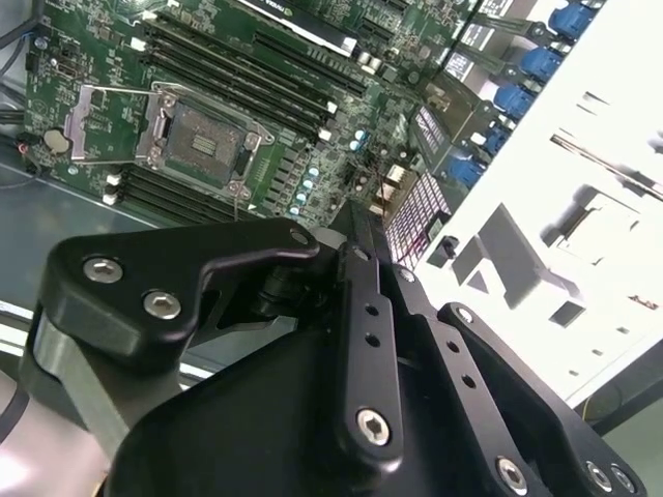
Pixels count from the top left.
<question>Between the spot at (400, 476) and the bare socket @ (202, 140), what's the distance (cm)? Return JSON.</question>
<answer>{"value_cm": 32.5}</answer>
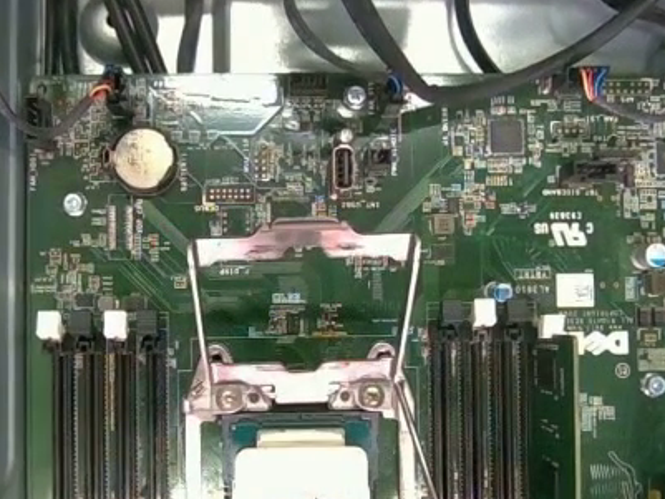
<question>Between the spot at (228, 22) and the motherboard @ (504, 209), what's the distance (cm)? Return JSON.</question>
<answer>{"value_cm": 12.1}</answer>
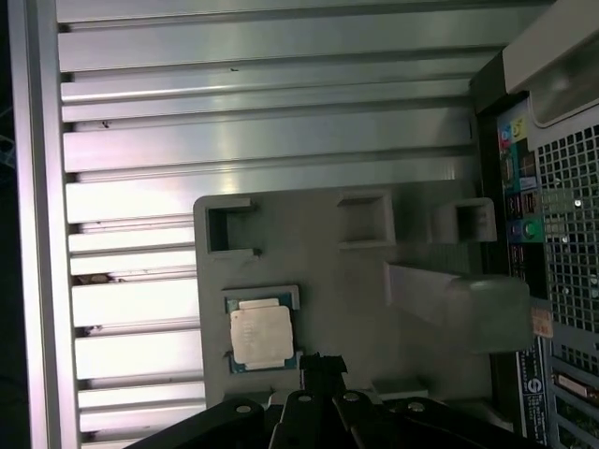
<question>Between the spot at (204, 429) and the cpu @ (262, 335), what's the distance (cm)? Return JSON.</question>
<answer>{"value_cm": 17.0}</answer>
